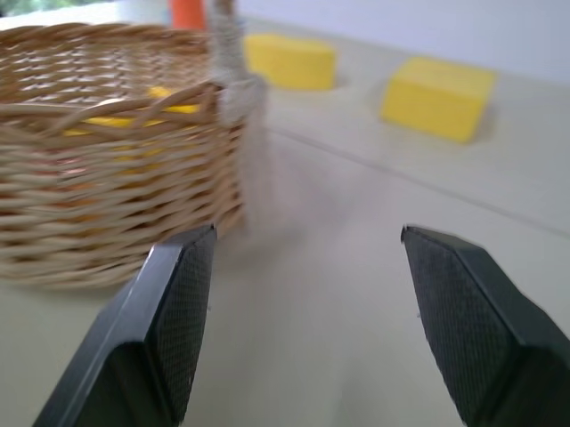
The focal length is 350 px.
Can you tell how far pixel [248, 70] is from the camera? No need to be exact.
approximately 164 mm
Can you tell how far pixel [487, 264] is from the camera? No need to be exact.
approximately 70 mm
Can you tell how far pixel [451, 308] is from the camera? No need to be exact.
approximately 74 mm
